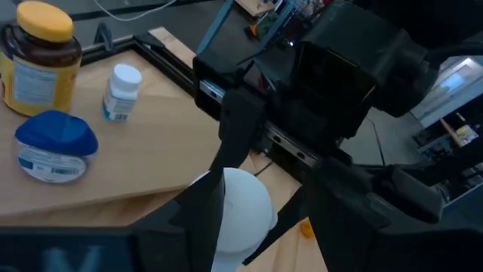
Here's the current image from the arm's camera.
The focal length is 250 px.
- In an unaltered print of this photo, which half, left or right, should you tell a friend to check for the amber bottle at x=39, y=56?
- left
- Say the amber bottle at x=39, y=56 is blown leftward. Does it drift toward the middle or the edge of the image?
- the edge
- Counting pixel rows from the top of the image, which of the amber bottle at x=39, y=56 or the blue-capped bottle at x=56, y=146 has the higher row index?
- the blue-capped bottle
